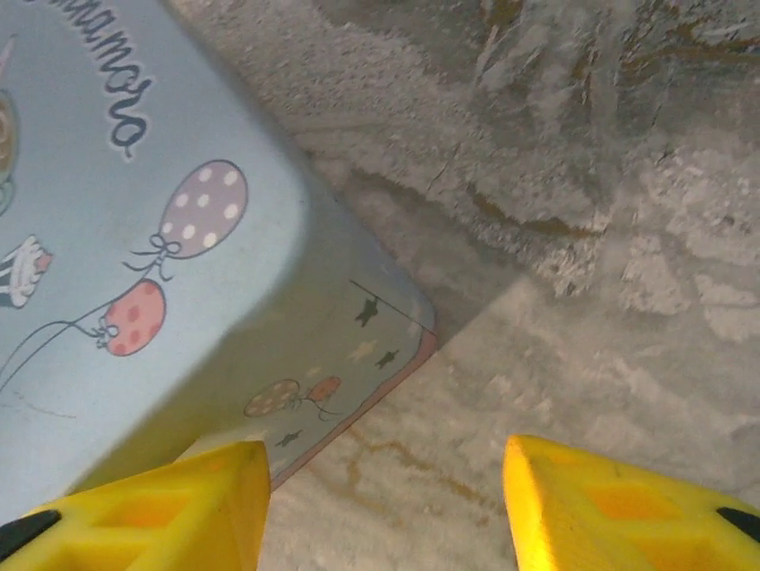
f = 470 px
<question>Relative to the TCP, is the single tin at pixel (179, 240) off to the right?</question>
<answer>nope</answer>
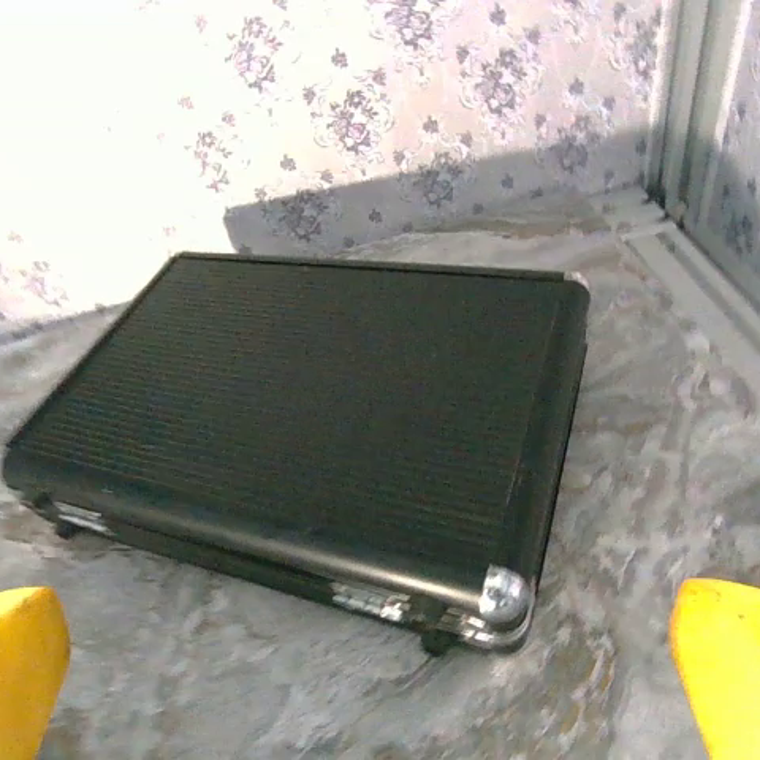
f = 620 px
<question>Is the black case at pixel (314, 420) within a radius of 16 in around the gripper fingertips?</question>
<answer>yep</answer>
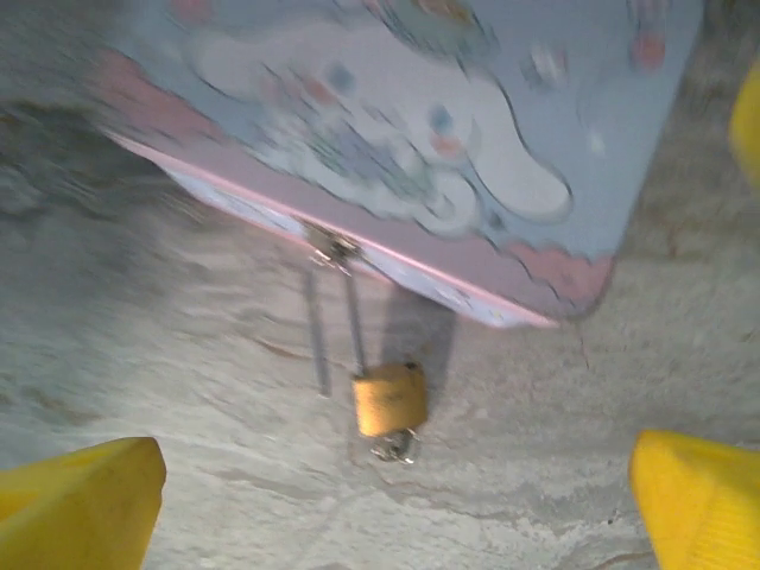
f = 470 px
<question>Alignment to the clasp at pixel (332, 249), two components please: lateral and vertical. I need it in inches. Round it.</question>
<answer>Go 1 in left and 0 in up.</answer>
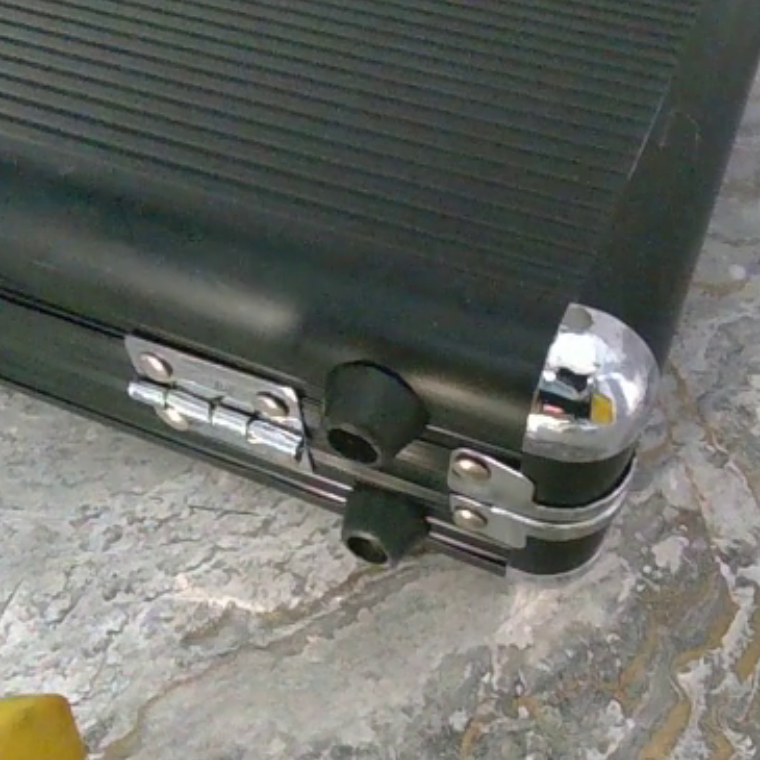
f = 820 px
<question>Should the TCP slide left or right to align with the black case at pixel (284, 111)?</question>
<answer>left</answer>
